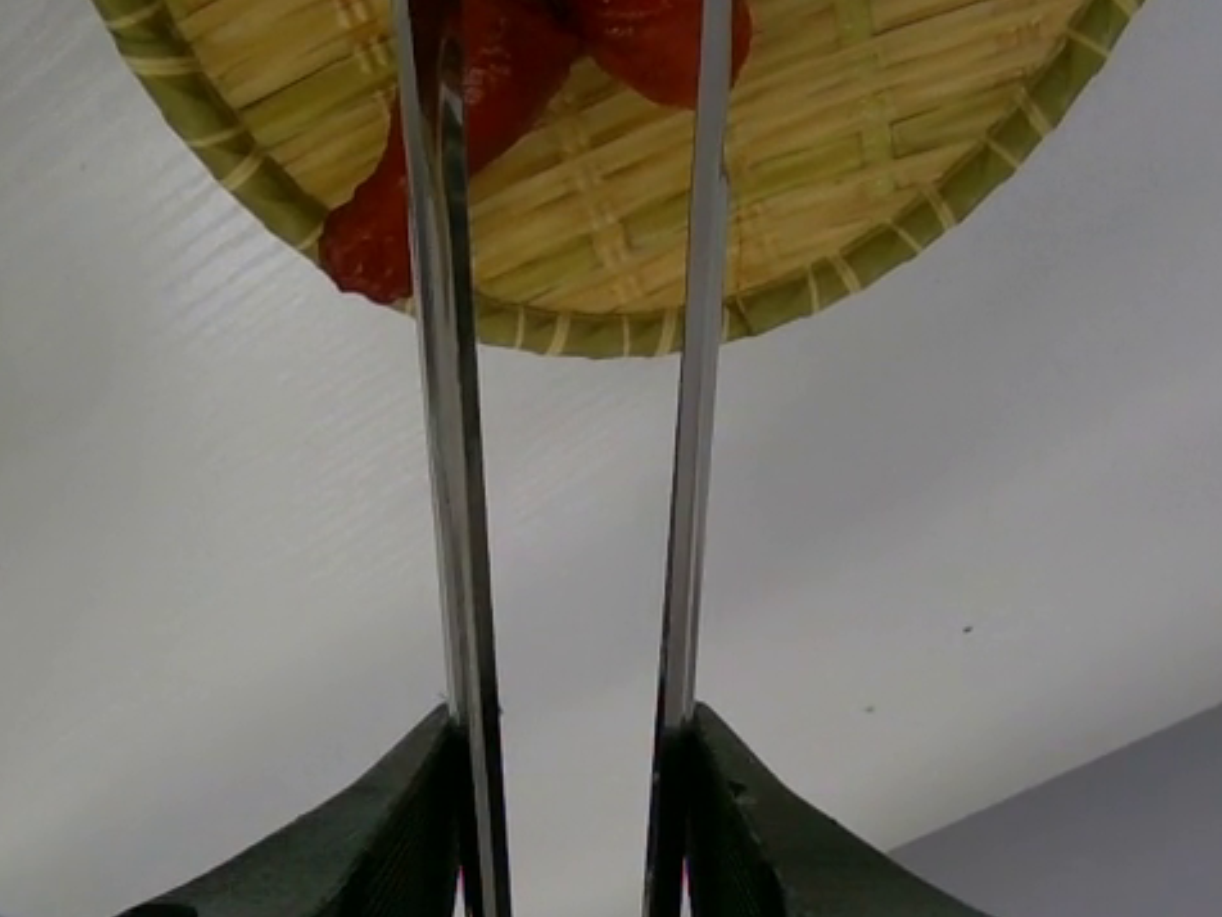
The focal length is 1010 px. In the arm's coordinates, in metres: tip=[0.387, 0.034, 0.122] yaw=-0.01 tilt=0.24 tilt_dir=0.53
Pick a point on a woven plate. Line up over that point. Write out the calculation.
Woven plate: pixel (910, 73)
Where the gripper would land: (478, 358)
Gap right in the image ≈ 0.080 m
Gap up in the image ≈ 0.060 m
Image right, in the arm's axes = (cos(yaw), sin(yaw)) = (cos(-0.01), sin(-0.01)) = (1.000, -0.010)
Image up, in the arm's axes = (-sin(yaw), cos(yaw)) = (0.010, 1.000)
Move = gap right · image right + gap up · image up = 0.080 · (1.000, -0.010) + 0.060 · (0.010, 1.000) = (0.081, 0.059) m
Target = tip + move = (0.387, 0.034) + (0.081, 0.059) = (0.468, 0.093) m
Length of the move = √(0.081² + 0.059²) = 0.100 m
Lined up before moving (within 0.02 m)? 0.100 ≥ 0.02, so no
